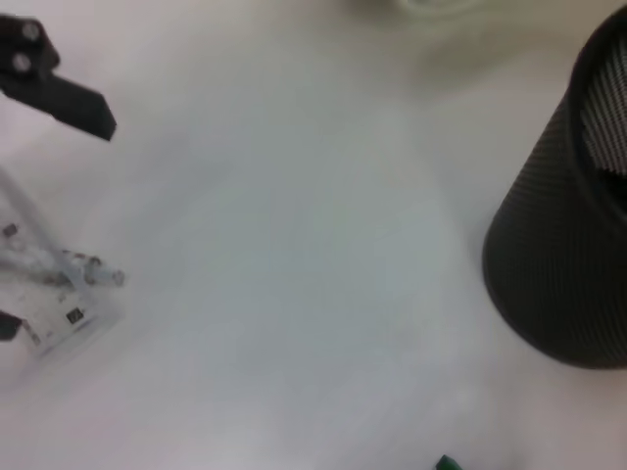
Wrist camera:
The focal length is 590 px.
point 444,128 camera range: 258 mm
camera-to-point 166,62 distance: 279 mm
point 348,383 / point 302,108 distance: 122 mm
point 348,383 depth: 221 mm
